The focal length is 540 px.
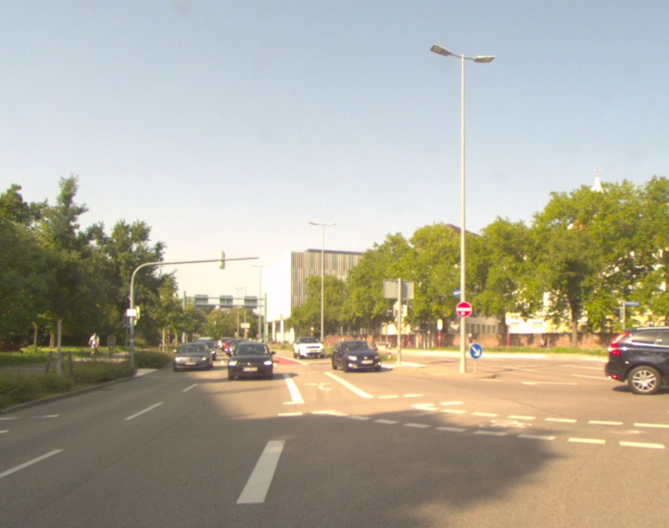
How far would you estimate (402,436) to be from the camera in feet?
28.1

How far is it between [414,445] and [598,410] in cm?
545

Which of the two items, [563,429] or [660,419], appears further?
[660,419]

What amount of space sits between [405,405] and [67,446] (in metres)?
7.12

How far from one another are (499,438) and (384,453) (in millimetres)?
2118

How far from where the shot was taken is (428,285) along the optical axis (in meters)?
77.9

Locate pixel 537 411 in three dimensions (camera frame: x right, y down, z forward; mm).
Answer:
(4339, 3123, 10939)

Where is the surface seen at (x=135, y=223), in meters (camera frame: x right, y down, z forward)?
(-28.87, -5.42, 83.68)

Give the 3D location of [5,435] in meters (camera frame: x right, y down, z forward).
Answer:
(-6.02, 3.18, 10.04)

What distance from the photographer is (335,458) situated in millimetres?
7153

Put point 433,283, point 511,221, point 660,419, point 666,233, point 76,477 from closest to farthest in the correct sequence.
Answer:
point 76,477, point 660,419, point 666,233, point 511,221, point 433,283

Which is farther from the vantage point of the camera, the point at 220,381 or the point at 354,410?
the point at 220,381

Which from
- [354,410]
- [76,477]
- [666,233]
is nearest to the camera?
[76,477]

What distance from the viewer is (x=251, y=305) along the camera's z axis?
75943 mm

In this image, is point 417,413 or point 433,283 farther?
point 433,283

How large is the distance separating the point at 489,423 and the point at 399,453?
9.96 feet

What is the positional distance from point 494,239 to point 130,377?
171 feet

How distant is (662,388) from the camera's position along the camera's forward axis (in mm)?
12007

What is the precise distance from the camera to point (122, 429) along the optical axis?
10305 millimetres

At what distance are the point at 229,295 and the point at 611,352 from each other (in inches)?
2595

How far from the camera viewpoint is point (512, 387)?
16053mm

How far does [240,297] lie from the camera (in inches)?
2971

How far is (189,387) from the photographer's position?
62.6 feet
